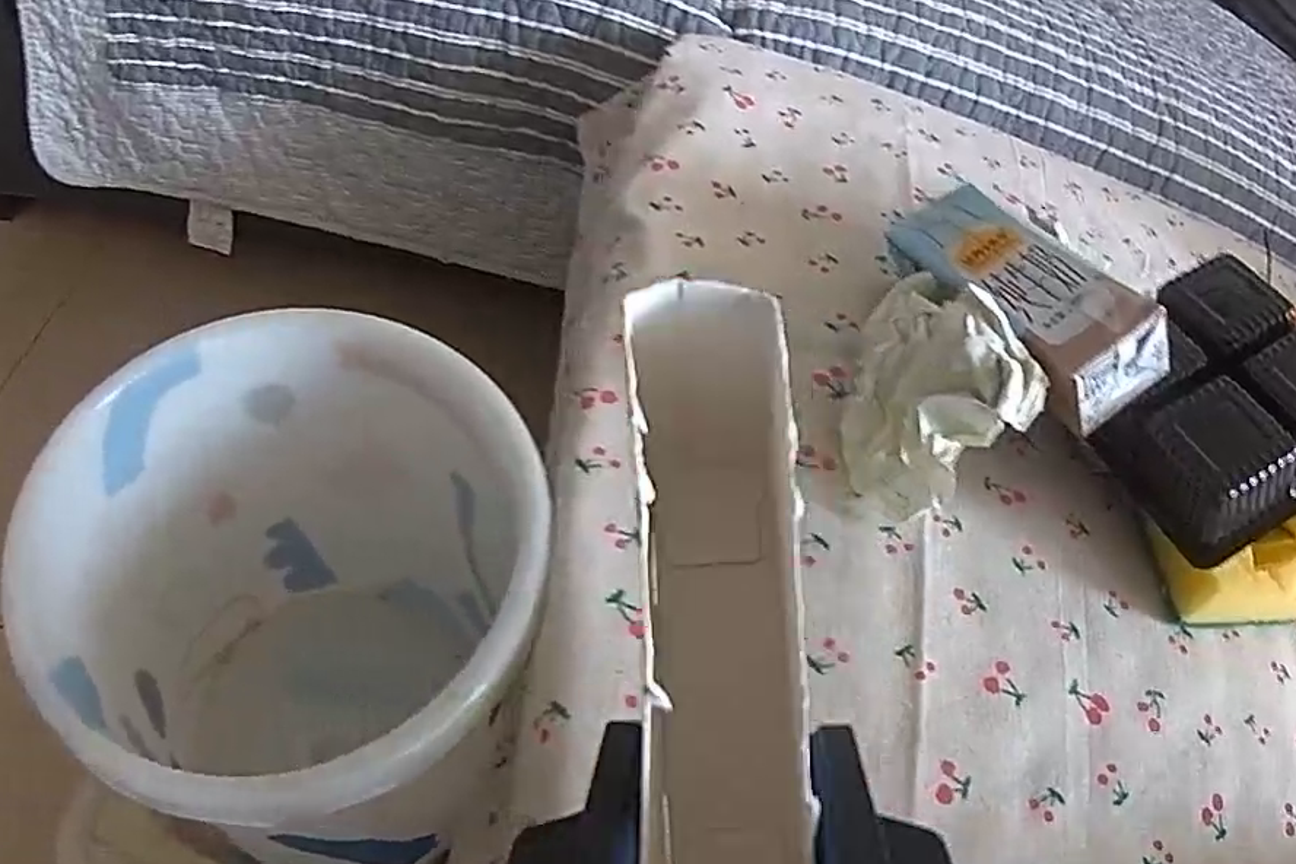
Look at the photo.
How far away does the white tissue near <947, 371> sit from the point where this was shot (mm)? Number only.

279

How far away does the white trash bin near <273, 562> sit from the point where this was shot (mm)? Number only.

390

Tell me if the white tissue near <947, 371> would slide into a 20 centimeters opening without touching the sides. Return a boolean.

True

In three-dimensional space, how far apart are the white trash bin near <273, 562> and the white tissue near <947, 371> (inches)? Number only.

12.4

